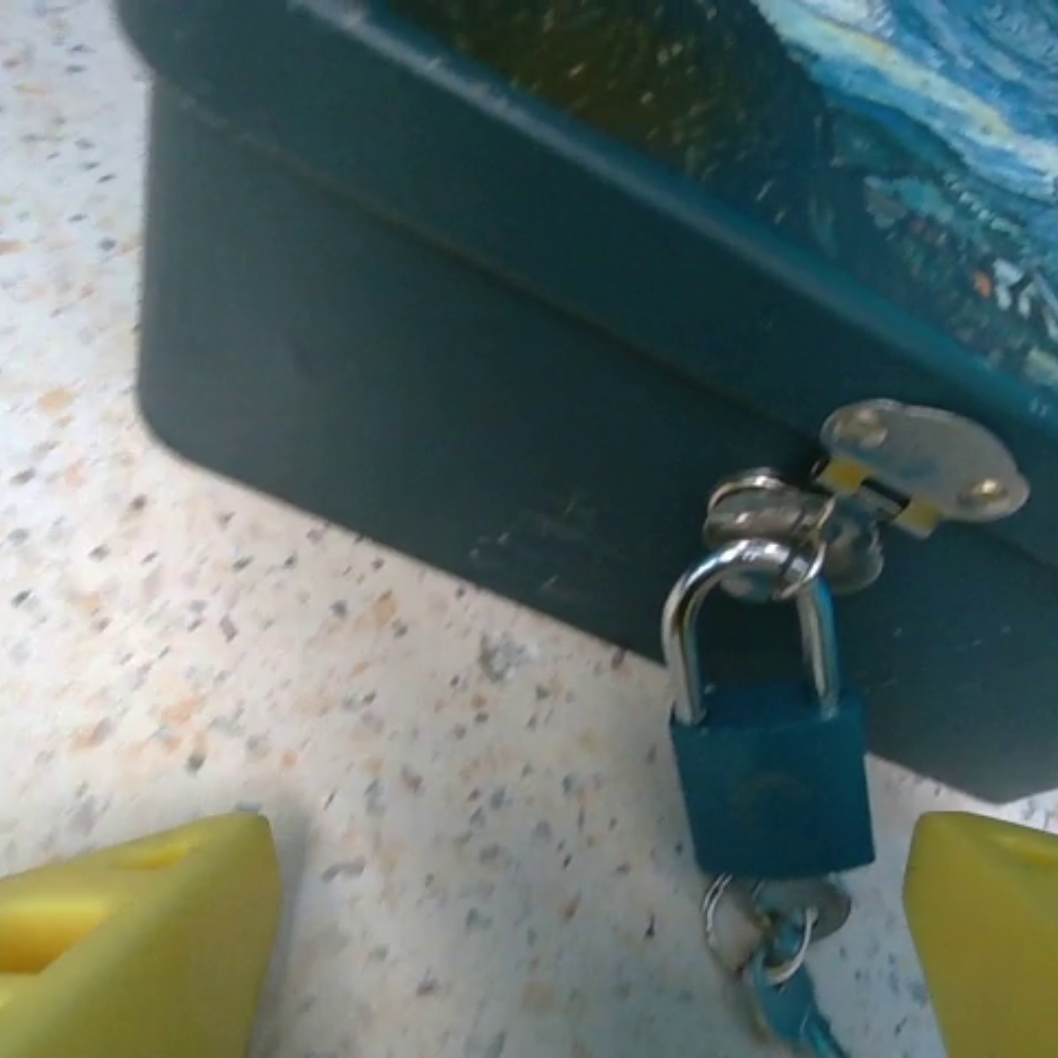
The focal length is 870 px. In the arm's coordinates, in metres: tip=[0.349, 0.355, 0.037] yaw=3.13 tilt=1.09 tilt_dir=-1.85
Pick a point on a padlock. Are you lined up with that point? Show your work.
Padlock: at (768, 754)
Where the gripper would land if lowered straight down: (504, 896)
Error right in the image ≈ 0.025 m
Error up in the image ≈ 0.015 m
Image right, in the arm's axes = (cos(yaw), sin(yaw)) = (cos(3.13), sin(3.13)) = (-1.000, 0.012)
Image up, in the arm's axes = (-sin(yaw), cos(yaw)) = (-0.012, -1.000)
Move = error right * image right + error up * image up = 0.025 * (-1.000, 0.012) + 0.015 * (-0.012, -1.000) = (-0.025, -0.015) m
Goal = tip + move = (0.349, 0.355) + (-0.025, -0.015) = (0.324, 0.340) m
Length of the move = sqrt((-0.025)^2 + (-0.015)^2) = 0.029 m
Lined up (within 0.02 m)? 0.029 >= 0.02, so no
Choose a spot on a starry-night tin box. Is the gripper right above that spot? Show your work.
Starry-night tin box: at (510, 270)
Where the gripper would land if lowered straight down: (504, 896)
Error right in the image ≈ -0.025 m
Error up in the image ≈ 0.043 m
Image right, in the arm's axes = (cos(yaw), sin(yaw)) = (cos(3.13), sin(3.13)) = (-1.000, 0.012)
Image up, in the arm's axes = (-sin(yaw), cos(yaw)) = (-0.012, -1.000)
Move = error right * image right + error up * image up = -0.025 * (-1.000, 0.012) + 0.043 * (-0.012, -1.000) = (0.024, -0.043) m
Goal = tip + move = (0.349, 0.355) + (0.024, -0.043) = (0.373, 0.312) m
Length of the move = sqrt(0.024^2 + (-0.043)^2) = 0.049 m
Lined up (within 0.02 m)? 0.049 >= 0.02, so no
